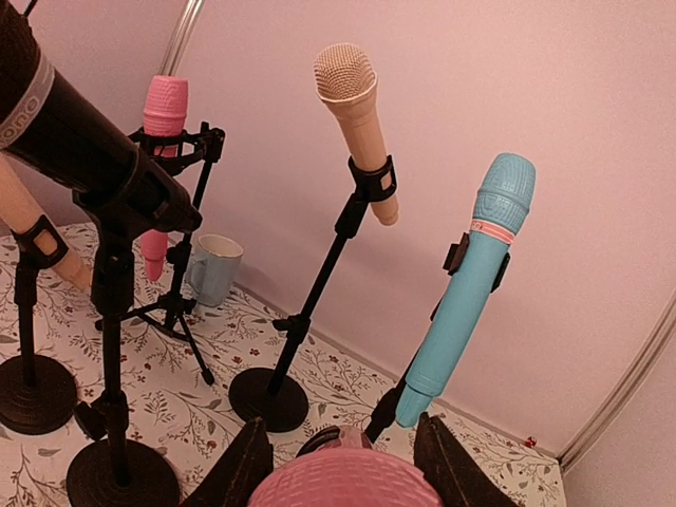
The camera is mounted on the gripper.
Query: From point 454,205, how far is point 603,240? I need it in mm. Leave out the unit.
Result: 275
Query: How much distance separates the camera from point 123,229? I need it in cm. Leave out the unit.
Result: 15.7
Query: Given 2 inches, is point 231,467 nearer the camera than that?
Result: No
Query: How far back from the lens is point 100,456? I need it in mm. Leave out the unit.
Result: 258
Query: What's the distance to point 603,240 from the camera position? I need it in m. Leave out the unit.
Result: 0.499
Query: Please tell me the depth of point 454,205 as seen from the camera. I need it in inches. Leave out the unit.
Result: 23.0
